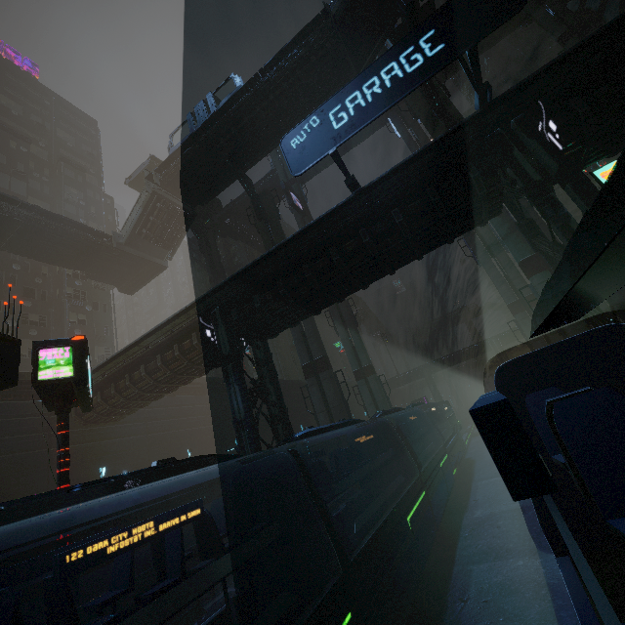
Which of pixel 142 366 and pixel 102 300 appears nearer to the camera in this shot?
pixel 142 366

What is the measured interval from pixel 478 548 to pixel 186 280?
3009 inches

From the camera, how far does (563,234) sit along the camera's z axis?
30.1 feet

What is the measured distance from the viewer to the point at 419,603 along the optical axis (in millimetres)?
10492

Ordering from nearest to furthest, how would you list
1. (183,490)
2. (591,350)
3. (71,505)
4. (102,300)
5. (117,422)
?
(71,505), (591,350), (117,422), (183,490), (102,300)

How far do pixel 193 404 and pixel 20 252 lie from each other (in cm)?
1911

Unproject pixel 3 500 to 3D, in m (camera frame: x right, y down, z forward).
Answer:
(-15.28, 9.29, 15.45)

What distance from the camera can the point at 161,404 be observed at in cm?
2480

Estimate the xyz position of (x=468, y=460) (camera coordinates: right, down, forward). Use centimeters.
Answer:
(1495, 1420, 2998)

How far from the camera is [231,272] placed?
70.6 meters

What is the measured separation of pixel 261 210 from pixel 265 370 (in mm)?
17212

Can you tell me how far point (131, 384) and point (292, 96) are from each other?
2264 cm

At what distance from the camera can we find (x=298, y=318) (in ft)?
48.8

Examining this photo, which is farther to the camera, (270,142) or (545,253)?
(270,142)

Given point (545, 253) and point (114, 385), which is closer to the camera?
point (545, 253)

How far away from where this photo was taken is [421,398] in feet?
148

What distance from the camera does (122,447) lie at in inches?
824

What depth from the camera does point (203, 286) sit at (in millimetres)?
75500

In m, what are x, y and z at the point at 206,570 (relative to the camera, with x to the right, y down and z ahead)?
(-1.52, 3.71, 4.49)

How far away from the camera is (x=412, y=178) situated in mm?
11156

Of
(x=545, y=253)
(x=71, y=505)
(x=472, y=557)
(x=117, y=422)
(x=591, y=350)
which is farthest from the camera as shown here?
(x=117, y=422)

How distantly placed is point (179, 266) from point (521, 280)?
73715 millimetres

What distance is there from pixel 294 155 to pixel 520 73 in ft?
237
